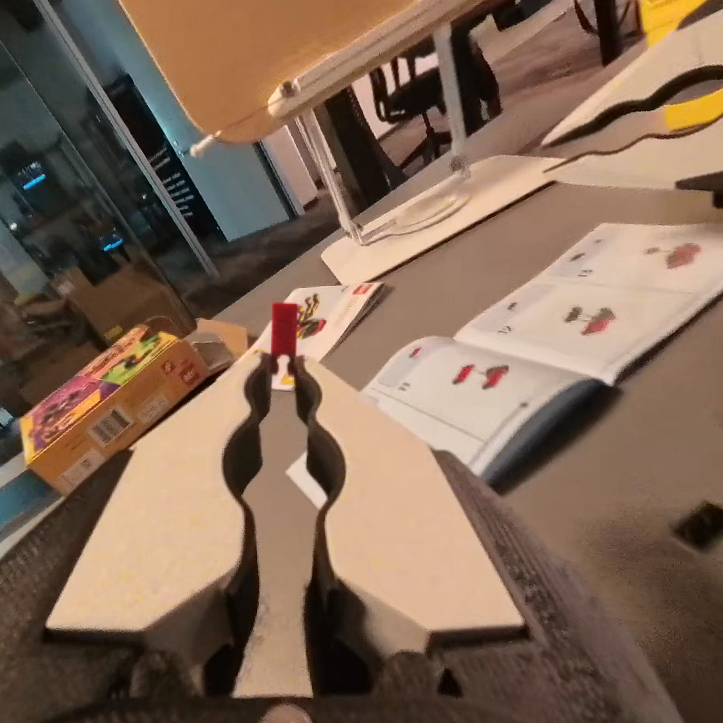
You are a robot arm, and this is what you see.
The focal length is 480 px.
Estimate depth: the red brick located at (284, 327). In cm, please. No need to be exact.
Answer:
The depth is 15 cm.
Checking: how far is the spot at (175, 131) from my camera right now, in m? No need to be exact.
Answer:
About 4.32 m.
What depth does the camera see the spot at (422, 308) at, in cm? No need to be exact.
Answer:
Close to 37 cm.
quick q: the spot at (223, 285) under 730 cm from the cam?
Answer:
yes
